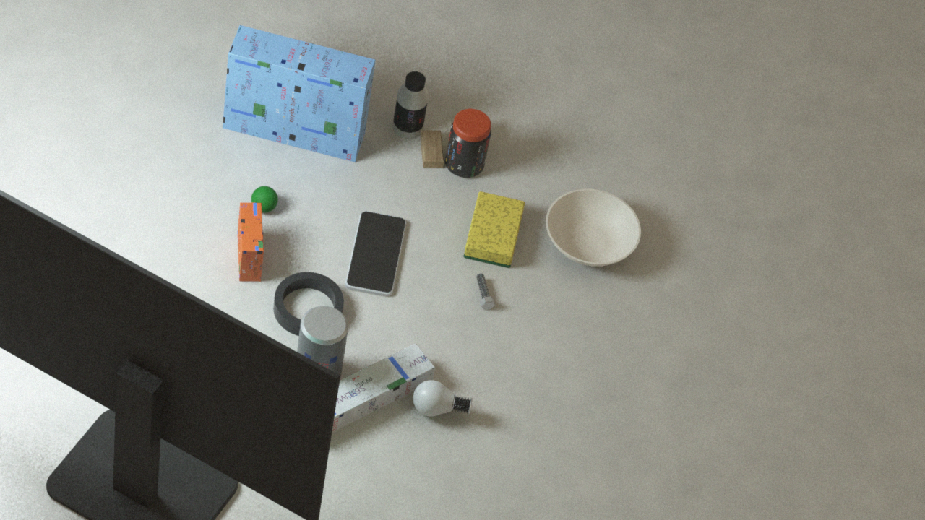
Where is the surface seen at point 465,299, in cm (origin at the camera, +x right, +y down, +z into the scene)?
(0.4, 5.8, 365.3)

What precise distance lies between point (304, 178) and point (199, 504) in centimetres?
60.6

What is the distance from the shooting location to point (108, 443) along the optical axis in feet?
11.196

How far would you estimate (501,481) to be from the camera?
3467mm

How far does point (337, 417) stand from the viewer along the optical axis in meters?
3.459

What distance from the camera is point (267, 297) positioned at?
11.846ft

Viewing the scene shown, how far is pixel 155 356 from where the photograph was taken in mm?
3134

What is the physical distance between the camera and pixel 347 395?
3477 millimetres

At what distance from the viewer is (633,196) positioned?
3.815 m

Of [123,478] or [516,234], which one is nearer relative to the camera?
[123,478]

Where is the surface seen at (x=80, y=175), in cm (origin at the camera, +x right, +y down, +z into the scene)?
(-56.6, -12.6, 370.5)

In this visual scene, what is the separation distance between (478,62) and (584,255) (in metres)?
0.406

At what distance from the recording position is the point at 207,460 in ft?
10.641

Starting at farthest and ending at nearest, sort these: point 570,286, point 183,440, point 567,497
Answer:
1. point 570,286
2. point 567,497
3. point 183,440

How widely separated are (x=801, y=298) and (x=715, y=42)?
0.517 metres

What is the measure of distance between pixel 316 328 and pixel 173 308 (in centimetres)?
42.8
